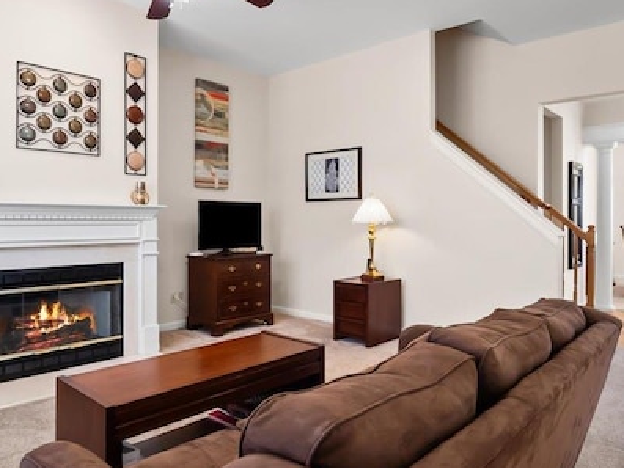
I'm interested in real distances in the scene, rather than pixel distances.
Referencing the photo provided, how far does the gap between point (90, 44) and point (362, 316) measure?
3267mm

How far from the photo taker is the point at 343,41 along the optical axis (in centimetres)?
498

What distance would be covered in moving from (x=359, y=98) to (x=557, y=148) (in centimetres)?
269

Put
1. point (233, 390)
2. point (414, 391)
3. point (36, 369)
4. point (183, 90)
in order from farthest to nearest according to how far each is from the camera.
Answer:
point (183, 90), point (36, 369), point (233, 390), point (414, 391)

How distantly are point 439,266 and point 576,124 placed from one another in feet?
11.8

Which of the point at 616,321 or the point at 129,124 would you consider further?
the point at 129,124

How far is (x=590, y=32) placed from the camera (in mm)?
4702

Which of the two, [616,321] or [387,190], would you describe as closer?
[616,321]

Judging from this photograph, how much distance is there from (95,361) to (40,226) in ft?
3.77

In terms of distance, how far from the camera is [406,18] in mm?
4431

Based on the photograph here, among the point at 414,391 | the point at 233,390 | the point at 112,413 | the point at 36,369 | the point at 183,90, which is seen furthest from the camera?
the point at 183,90

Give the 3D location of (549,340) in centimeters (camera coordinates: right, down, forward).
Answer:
(72, 32, 158)

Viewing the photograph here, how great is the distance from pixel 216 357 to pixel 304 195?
3529 mm

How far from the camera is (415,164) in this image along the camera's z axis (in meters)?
4.92

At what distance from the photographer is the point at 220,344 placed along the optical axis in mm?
2687

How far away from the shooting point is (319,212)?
5657 mm

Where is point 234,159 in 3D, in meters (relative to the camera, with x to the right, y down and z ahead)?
(-0.92, -0.88, 5.70)

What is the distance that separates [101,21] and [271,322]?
3.32m

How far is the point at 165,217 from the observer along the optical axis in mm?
5003

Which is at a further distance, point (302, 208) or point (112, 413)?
point (302, 208)

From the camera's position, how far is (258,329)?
5141 mm

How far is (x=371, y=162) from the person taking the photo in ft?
17.2

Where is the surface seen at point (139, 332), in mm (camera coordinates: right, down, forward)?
(-1456, 821, 4034)
